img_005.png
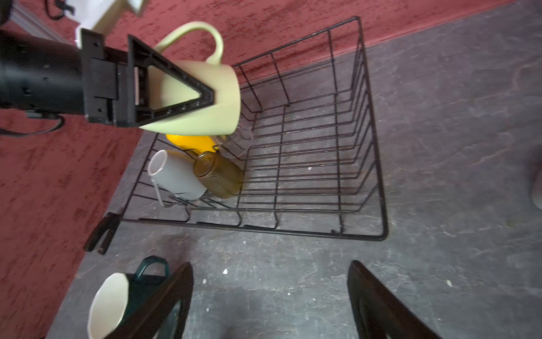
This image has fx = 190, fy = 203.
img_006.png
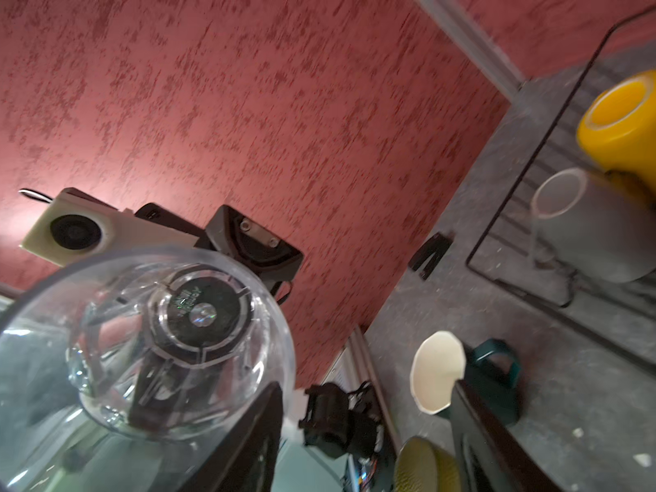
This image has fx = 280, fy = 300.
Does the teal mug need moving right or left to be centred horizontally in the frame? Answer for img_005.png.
right
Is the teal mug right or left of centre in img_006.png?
right
